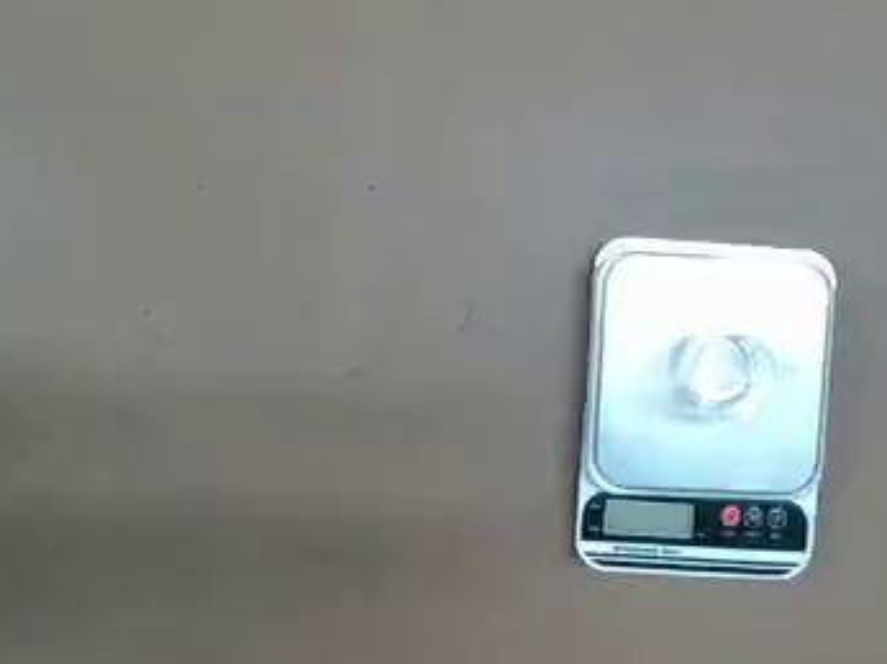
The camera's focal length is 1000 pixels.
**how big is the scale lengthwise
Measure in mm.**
203 millimeters.

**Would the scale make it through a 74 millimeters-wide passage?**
No.

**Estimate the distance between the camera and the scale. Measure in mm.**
584 millimeters.

